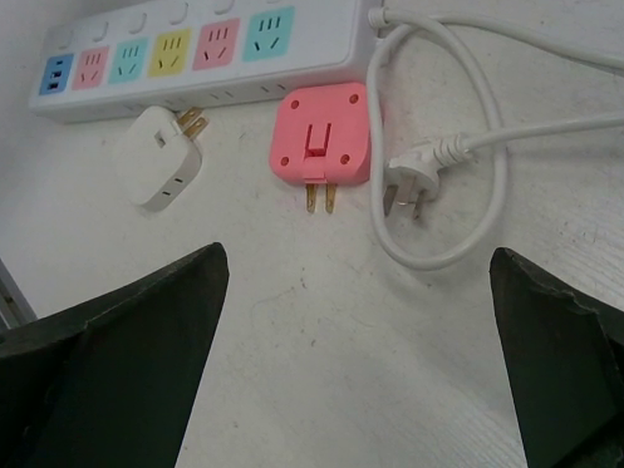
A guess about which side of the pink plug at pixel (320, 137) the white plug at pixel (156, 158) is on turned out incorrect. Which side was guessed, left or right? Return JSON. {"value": "right"}
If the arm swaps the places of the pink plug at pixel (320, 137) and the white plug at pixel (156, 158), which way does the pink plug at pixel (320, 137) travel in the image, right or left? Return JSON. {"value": "left"}
